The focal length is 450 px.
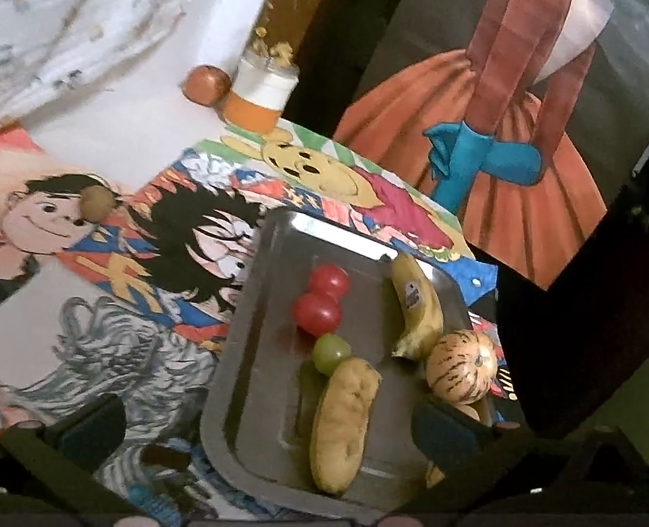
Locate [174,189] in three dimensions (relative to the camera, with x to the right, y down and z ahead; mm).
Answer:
(-135, -69, 389)

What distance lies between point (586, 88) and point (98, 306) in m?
0.931

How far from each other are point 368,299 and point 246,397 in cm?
17.4

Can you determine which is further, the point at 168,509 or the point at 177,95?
the point at 177,95

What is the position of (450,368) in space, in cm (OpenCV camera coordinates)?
(8.8, 7.0, 29.4)

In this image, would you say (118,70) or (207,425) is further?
(118,70)

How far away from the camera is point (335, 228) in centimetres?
43.9

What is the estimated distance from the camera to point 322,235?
0.436m

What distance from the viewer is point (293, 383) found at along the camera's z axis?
0.885 feet

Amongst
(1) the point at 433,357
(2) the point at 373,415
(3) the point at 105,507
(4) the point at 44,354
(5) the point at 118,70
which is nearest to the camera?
(3) the point at 105,507

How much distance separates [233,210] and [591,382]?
87.1 centimetres

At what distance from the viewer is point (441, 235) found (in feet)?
1.998

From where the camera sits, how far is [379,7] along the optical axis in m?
0.769

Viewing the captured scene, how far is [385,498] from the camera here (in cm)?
22.5

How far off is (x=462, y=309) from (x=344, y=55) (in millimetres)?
620

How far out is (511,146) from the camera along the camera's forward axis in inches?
33.15

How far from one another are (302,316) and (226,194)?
18.0cm

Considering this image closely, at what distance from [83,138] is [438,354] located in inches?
15.02

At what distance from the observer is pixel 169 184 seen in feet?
1.278

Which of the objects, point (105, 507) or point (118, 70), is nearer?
point (105, 507)

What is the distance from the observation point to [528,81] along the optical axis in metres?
0.777

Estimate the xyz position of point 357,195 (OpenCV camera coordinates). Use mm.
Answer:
(43, -88, 577)

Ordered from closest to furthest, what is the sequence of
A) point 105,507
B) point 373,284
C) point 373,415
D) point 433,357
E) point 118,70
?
point 105,507, point 373,415, point 433,357, point 373,284, point 118,70
